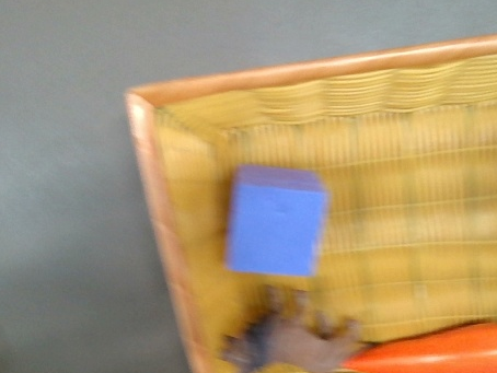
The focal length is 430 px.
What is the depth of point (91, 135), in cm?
33.5
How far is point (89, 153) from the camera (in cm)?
33.9
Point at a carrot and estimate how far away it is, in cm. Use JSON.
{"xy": [488, 348], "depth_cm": 34.2}
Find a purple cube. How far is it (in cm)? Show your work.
Pixel: (278, 205)
Opposite edges: (230, 216), (321, 225)
Span in pixels = √((321 − 230)² + (225 − 216)²) = 91 px
Actual span ≈ 6.0 cm
Distance from the camera = focal length × actual span / span in pixels = 430 × 6.0 / 91 = 28.4 cm
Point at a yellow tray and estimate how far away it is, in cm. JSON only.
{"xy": [441, 228], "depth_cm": 34.5}
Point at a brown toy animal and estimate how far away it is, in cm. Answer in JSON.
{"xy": [276, 339], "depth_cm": 32.1}
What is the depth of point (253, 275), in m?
0.358
